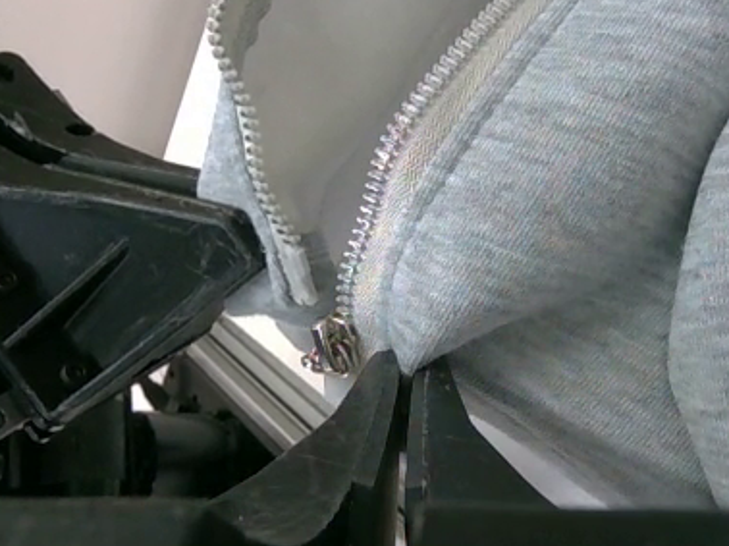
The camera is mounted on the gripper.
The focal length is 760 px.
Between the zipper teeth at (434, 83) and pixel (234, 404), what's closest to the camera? zipper teeth at (434, 83)
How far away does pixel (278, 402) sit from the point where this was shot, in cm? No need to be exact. 47
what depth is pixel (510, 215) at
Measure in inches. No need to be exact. 5
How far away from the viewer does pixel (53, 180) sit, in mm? 191
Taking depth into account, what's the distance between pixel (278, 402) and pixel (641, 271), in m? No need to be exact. 0.35
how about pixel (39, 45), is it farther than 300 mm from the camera yes
